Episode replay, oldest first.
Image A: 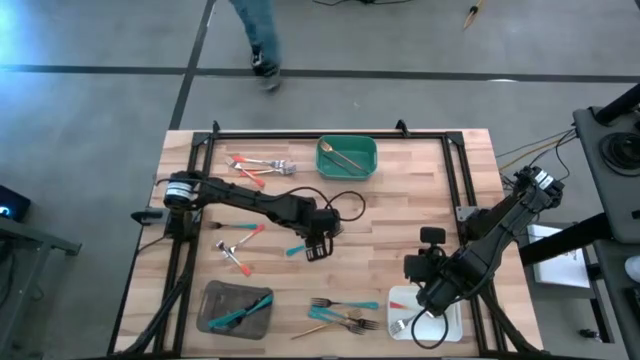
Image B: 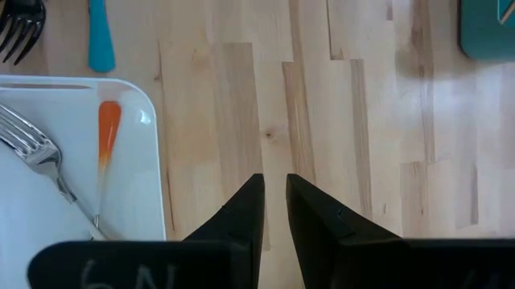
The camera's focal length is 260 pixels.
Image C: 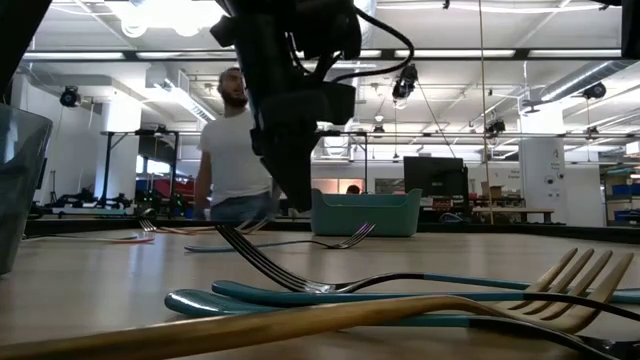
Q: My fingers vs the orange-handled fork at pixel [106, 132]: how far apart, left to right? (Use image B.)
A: Approximately 140 mm left.
